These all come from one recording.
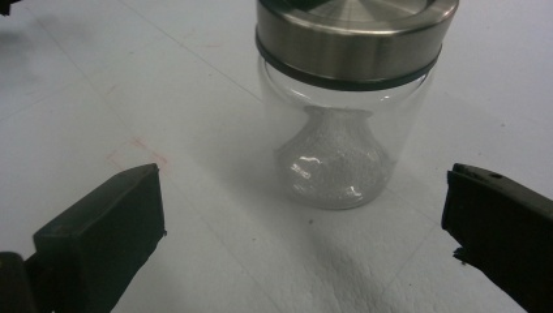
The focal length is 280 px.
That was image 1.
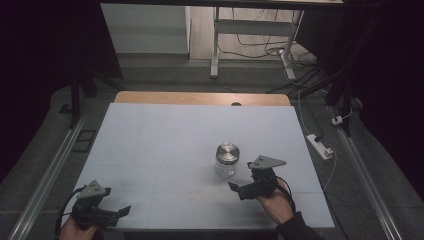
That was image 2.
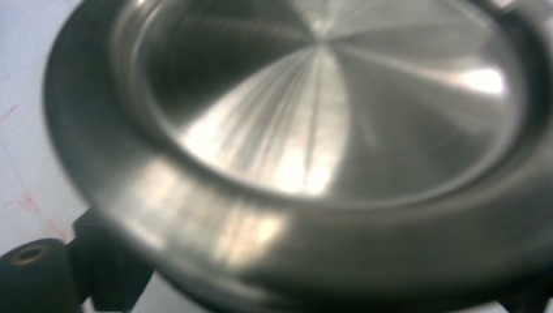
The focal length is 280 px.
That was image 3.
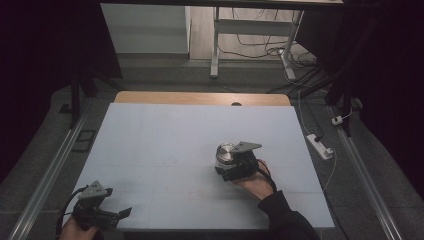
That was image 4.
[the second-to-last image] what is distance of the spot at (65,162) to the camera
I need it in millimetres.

Roughly 158 millimetres.

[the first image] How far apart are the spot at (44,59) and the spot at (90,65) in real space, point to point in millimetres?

About 60 millimetres.

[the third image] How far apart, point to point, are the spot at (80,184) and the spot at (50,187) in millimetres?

About 25 millimetres.

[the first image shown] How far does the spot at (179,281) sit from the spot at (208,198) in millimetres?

Around 50 millimetres, point to point.

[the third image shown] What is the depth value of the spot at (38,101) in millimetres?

Roughly 188 millimetres.

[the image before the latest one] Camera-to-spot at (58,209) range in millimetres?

Its depth is about 145 millimetres.

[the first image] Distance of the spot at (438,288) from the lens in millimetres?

Approximately 137 millimetres.

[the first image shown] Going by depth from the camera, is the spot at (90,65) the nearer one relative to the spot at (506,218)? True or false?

False.

